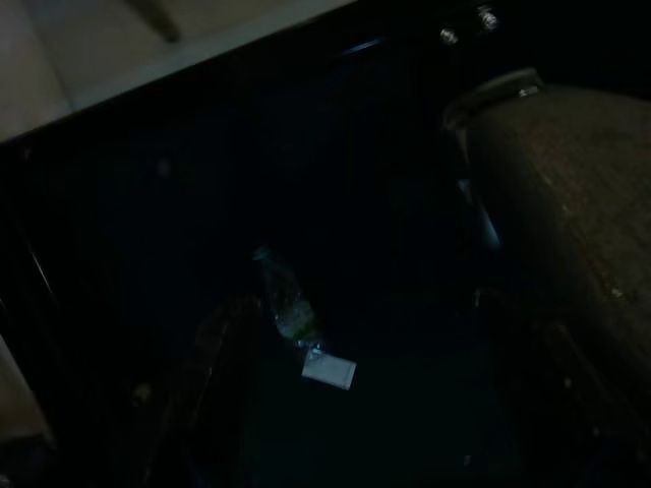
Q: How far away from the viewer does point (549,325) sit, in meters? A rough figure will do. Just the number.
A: 0.08
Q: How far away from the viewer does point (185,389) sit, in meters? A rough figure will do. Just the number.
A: 0.07
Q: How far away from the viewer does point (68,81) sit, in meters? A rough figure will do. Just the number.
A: 0.63
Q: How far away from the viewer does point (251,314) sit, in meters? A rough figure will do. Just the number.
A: 0.10
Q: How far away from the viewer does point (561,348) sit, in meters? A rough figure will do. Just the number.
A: 0.08
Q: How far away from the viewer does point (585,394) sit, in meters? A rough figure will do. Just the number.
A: 0.07
